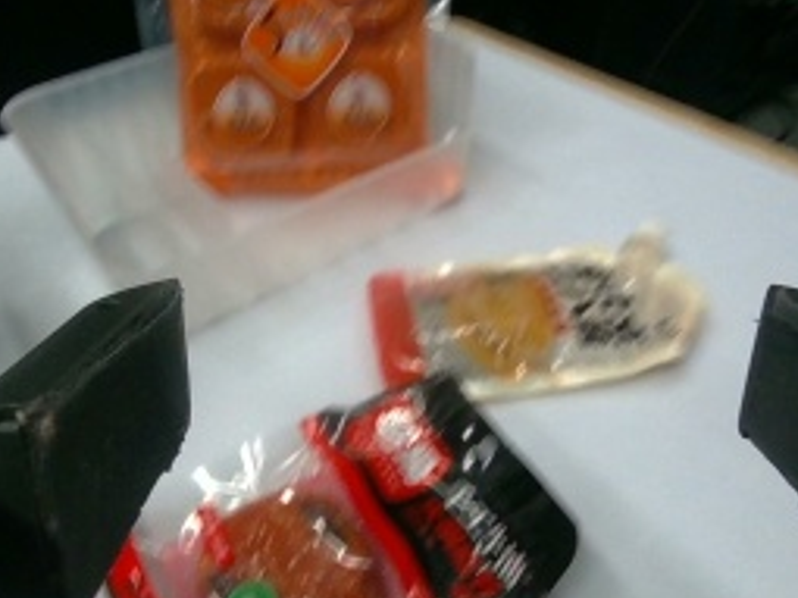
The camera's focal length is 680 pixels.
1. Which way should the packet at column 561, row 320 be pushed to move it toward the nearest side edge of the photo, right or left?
right
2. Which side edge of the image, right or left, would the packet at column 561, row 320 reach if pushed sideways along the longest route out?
left
